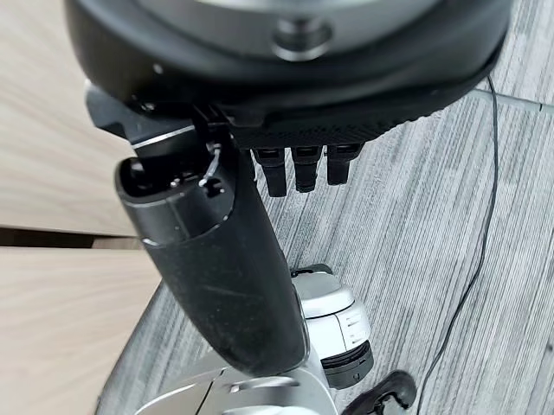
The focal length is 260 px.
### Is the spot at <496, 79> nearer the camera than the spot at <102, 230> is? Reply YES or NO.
NO

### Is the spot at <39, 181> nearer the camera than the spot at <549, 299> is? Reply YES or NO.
YES

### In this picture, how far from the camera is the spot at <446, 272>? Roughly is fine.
0.53m from the camera.

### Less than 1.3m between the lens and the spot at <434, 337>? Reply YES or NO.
YES

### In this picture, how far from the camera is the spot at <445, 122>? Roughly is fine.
0.57m or so.

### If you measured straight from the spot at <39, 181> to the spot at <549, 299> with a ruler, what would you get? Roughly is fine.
I get 0.89m.

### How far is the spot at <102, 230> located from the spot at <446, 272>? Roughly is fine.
That's roughly 0.68m.

